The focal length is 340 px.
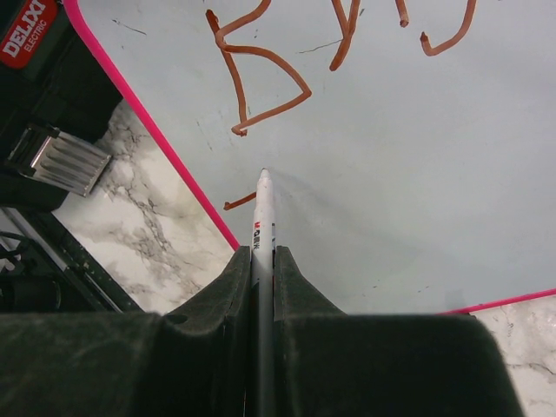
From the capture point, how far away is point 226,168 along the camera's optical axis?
192 millimetres

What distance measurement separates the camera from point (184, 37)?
0.156 metres

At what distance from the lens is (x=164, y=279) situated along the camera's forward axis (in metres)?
0.385

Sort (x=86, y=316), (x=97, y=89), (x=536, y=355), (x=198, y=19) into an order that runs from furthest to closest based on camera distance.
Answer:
(x=97, y=89) > (x=536, y=355) > (x=198, y=19) > (x=86, y=316)

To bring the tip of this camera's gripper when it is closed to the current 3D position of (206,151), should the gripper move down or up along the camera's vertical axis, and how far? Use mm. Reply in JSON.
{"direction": "up", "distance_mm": 52}

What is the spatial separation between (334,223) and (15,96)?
0.345 meters

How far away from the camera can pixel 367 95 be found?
168 mm

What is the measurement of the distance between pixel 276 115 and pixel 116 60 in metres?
0.081

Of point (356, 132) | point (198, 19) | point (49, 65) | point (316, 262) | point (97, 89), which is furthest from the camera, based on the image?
point (97, 89)

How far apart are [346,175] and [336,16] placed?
8.1cm

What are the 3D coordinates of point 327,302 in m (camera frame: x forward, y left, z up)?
(0.087, -0.012, -0.024)

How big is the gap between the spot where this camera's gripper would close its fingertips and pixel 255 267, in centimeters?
3.2

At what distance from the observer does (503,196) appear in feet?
0.669

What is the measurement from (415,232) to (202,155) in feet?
0.463

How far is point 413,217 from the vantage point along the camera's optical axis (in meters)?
0.213

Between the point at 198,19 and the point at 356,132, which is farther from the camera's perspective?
the point at 356,132

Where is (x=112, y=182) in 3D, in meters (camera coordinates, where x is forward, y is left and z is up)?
(0.440, 0.218, 0.037)

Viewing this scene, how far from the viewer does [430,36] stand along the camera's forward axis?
6.01 inches

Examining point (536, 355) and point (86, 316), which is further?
point (536, 355)

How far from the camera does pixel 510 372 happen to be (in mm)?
264

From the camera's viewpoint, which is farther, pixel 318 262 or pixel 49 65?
pixel 49 65

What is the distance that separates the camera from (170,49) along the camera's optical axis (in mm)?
159

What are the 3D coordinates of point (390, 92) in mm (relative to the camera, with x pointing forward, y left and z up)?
(167, -54, 58)

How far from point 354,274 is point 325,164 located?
93 mm

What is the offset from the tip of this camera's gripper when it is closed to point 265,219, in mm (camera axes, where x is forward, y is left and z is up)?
(3, 1, 16)

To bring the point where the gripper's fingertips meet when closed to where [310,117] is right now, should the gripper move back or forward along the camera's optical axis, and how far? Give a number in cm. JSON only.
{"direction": "forward", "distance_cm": 2.6}
